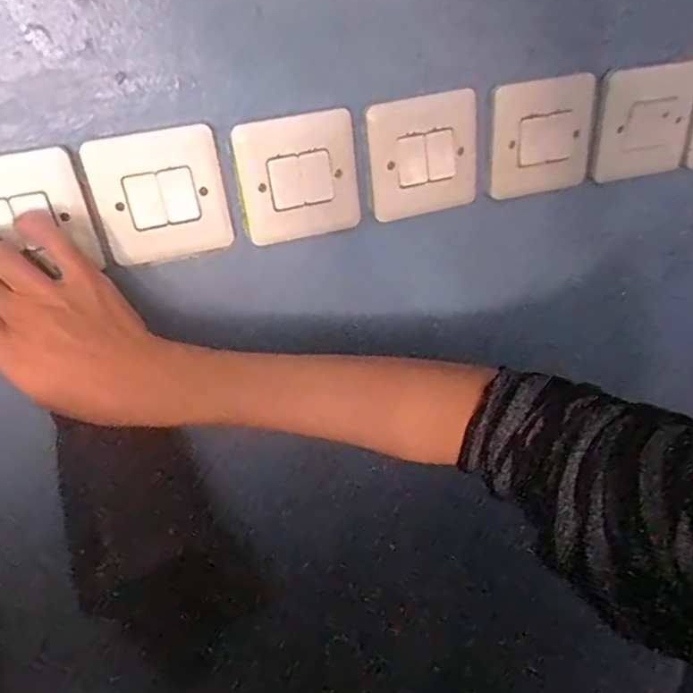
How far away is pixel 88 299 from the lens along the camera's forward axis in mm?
348

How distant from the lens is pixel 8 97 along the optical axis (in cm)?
34.5

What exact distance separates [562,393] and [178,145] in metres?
0.284

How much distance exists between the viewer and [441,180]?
16.82 inches

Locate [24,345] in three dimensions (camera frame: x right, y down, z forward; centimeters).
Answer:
(-17.9, 0.0, 33.3)

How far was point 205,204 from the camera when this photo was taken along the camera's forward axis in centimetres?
39.0

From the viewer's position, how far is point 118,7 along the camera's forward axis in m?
0.343

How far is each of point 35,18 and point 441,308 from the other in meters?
0.391

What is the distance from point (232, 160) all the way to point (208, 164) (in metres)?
0.016

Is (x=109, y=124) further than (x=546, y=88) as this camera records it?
No

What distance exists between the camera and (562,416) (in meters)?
0.360

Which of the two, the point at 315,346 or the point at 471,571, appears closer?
the point at 471,571

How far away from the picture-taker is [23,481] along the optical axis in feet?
1.495

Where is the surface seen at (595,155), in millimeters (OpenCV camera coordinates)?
(190, -146, 461)

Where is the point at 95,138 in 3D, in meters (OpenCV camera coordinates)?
(-0.149, -0.124, 0.359)

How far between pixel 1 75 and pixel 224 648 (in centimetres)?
38.3

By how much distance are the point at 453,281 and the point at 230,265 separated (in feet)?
0.744

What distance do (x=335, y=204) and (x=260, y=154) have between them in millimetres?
60

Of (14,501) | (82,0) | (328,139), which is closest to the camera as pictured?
(82,0)

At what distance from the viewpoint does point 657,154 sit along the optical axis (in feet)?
1.580

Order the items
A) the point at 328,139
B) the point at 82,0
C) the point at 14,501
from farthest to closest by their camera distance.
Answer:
1. the point at 14,501
2. the point at 328,139
3. the point at 82,0

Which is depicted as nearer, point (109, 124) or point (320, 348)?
point (109, 124)

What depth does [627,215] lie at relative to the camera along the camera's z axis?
510mm
